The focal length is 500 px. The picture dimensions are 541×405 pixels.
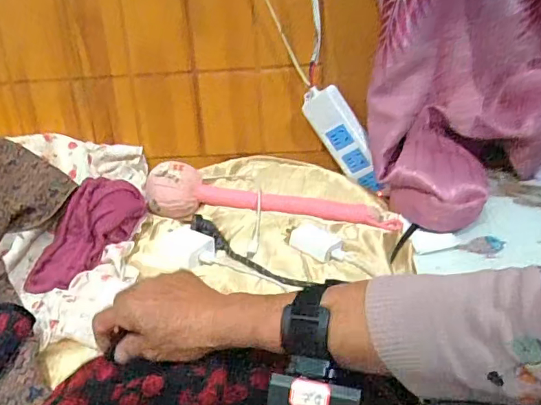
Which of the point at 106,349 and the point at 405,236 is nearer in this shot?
the point at 106,349

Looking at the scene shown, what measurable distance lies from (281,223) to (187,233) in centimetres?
12.2

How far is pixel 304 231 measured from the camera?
24.48 inches

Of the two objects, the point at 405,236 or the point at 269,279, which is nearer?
the point at 269,279

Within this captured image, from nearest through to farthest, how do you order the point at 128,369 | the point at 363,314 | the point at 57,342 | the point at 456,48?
the point at 363,314 < the point at 128,369 < the point at 57,342 < the point at 456,48

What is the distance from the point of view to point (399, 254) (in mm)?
634

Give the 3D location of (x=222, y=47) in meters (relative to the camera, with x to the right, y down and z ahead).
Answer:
(-0.069, -0.221, 0.706)

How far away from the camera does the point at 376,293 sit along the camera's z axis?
0.354 metres

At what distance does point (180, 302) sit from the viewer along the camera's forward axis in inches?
16.50

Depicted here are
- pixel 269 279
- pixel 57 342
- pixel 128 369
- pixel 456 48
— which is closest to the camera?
pixel 128 369

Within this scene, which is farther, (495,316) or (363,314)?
(363,314)

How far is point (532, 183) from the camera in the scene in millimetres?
737

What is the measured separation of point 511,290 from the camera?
1.005 feet

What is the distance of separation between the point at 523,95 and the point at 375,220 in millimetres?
316

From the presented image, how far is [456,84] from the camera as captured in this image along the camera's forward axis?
2.598 ft

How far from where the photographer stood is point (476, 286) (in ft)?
1.052

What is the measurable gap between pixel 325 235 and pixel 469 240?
189 mm

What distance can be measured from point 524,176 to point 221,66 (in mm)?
477

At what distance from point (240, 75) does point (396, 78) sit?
0.223 m

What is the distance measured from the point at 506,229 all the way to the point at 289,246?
289mm

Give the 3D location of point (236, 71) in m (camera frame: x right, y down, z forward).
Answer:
(-0.051, -0.195, 0.733)

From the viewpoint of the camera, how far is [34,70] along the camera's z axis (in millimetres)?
745

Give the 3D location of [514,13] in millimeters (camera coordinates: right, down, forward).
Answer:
(372, -289, 758)
